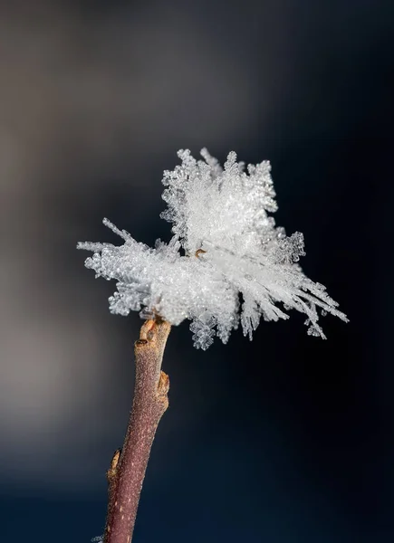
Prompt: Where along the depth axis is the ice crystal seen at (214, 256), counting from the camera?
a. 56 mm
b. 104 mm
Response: b

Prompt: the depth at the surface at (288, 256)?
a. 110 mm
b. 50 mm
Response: a

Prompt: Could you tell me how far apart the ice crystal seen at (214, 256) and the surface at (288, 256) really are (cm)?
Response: 1.1 cm

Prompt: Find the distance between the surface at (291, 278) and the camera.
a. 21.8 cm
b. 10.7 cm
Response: b

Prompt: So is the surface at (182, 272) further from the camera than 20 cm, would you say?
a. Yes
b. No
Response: b

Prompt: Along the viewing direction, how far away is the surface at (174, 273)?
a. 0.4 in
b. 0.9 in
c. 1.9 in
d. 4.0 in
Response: d

